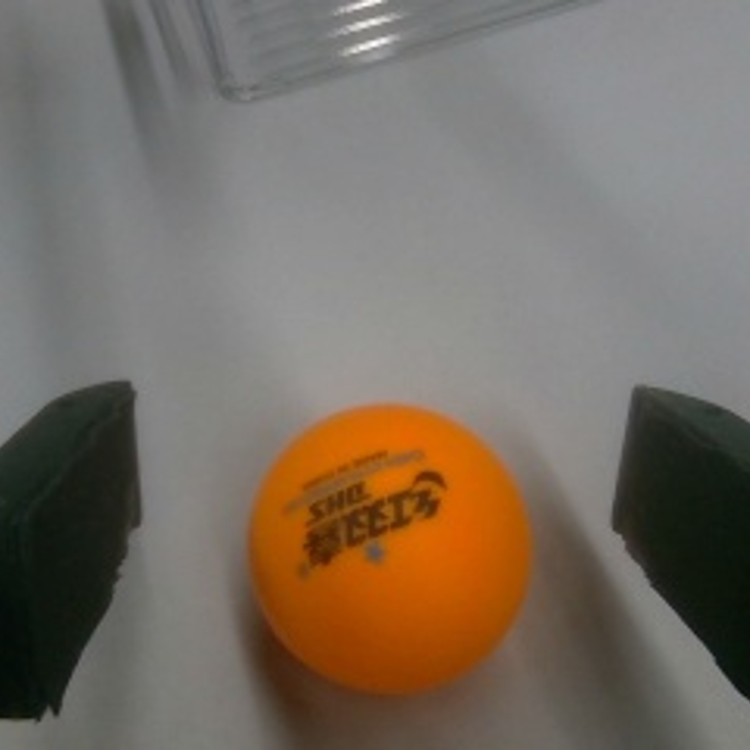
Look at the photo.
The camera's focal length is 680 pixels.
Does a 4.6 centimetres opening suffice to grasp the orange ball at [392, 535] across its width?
yes

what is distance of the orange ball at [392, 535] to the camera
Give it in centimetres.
~7.8 centimetres

